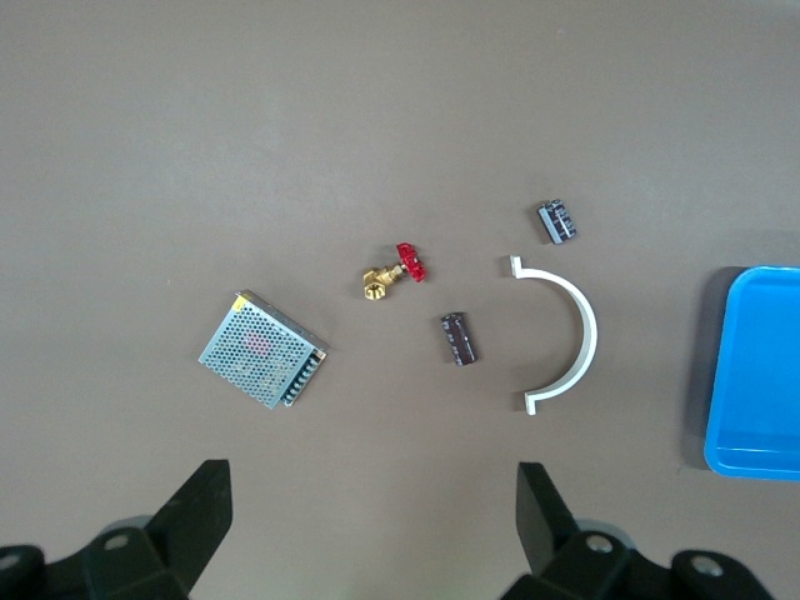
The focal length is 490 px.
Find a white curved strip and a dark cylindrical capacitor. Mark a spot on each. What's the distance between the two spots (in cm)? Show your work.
White curved strip: at (570, 378), depth: about 59.5 cm
Dark cylindrical capacitor: at (454, 324), depth: about 59.1 cm
Gap across the image: about 15.8 cm
Depth gap = 59.5 - 59.1 = 0.4 cm
Straight-line distance = sqrt(gap across the image^2 + depth gap^2) = sqrt(15.8^2 + 0.4^2) = 15.8 cm
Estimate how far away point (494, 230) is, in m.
0.594
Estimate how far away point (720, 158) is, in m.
0.573
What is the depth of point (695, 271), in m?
0.595
